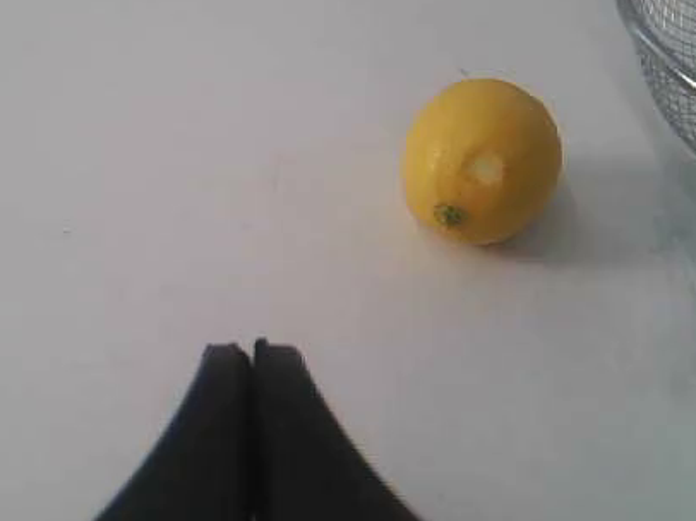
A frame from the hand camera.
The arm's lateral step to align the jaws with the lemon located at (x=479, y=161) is 79 mm to the right.
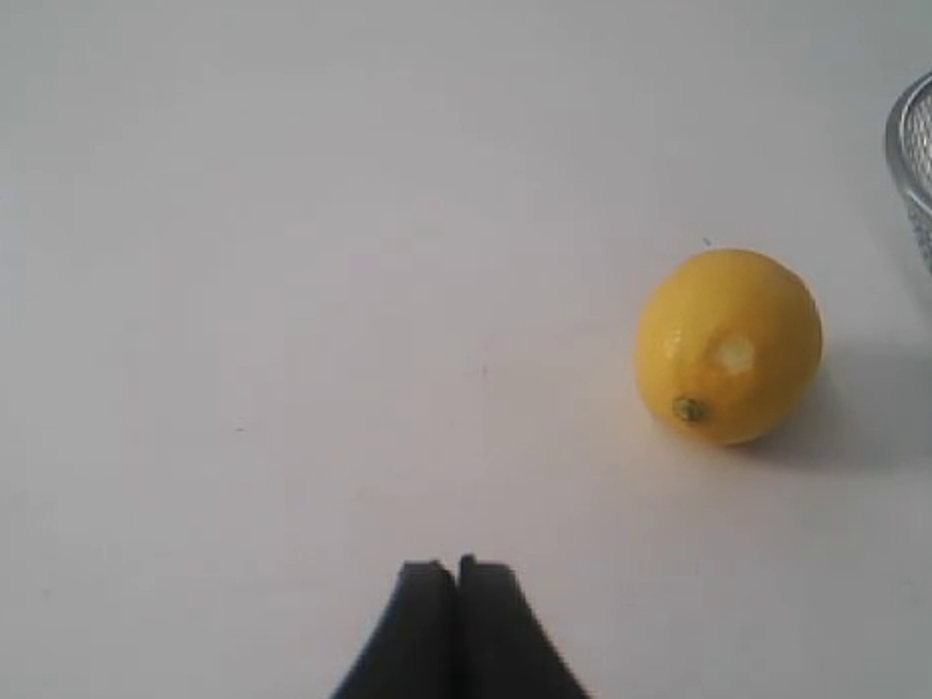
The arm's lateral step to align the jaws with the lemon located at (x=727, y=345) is 81 mm to the right.
